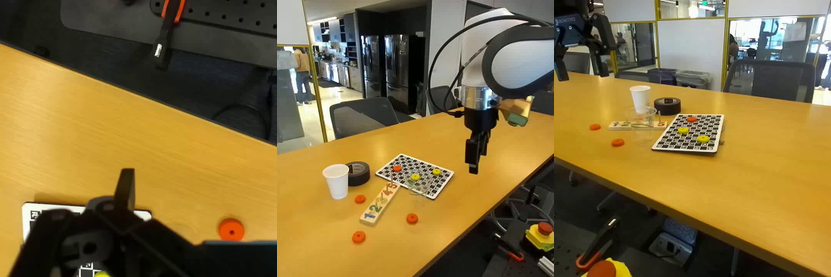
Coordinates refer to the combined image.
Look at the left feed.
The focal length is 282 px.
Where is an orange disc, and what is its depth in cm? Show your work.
Location: (231, 229)
Edges: (217, 229), (244, 229)
Size in the image = 244 - 217 = 27 px
Actual size ~ 3.8 cm
Distance = focal length * actual size / size in the image = 282 * 3.8 / 27 = 39.7 cm
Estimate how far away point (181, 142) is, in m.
0.41
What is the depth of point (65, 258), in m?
0.09
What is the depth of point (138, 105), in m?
0.40
